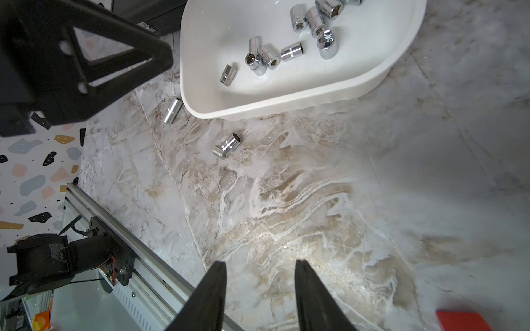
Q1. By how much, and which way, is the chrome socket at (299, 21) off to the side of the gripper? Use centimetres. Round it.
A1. 4 to the right

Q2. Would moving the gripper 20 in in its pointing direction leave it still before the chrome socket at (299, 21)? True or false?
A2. false

